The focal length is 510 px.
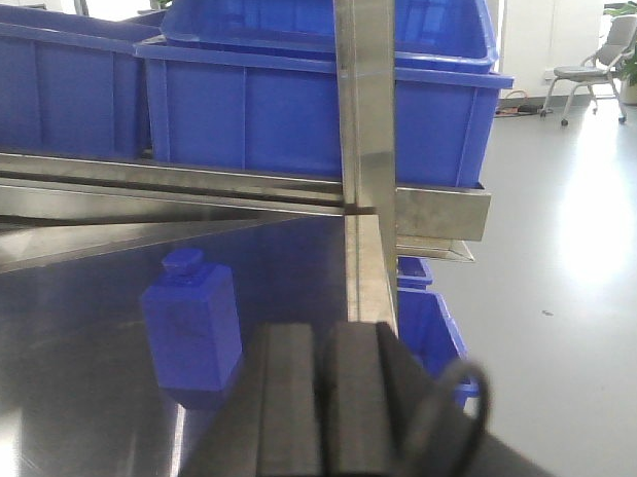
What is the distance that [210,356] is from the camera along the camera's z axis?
12.72 inches

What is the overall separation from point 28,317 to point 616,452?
1.247 metres

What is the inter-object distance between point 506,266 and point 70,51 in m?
1.716

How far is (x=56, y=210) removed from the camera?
635 mm

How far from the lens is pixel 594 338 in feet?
5.059

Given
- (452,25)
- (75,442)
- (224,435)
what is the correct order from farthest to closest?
(452,25)
(75,442)
(224,435)

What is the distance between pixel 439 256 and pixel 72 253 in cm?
45.7

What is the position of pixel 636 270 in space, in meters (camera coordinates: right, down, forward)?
(1.157, 0.117, 1.864)

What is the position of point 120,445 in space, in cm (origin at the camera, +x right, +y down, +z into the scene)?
(-11.2, 11.8, 29.7)

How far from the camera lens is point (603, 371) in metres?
1.412

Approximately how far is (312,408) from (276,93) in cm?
58.7

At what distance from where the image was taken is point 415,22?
2.880 feet

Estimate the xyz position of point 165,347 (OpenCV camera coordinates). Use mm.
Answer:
(-96, 69, 325)

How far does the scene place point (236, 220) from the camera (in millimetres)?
628

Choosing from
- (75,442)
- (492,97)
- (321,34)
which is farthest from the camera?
(321,34)

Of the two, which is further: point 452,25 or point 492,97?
point 452,25

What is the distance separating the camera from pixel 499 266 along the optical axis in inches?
78.01

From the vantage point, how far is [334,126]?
0.644 m

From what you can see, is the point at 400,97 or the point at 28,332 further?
the point at 400,97

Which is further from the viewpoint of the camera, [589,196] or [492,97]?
[589,196]

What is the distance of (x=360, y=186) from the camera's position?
1.977ft

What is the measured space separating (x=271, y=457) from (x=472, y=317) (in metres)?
1.712

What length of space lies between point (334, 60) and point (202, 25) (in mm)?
253
